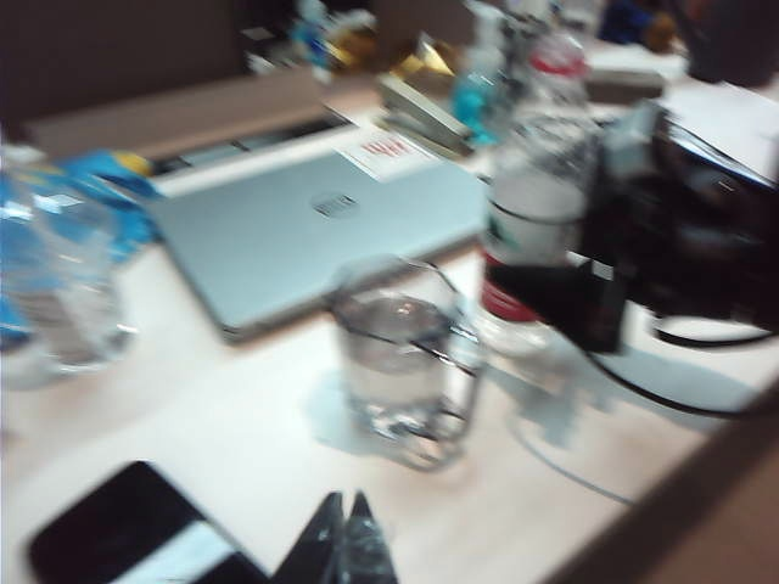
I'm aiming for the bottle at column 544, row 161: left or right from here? right
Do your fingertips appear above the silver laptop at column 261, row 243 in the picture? no
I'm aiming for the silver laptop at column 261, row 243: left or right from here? left
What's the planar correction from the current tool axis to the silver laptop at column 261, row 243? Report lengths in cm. left by 12.4, then down by 12.9
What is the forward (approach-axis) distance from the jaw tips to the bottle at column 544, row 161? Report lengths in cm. 26.9
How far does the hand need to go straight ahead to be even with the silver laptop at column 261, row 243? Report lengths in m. 0.405
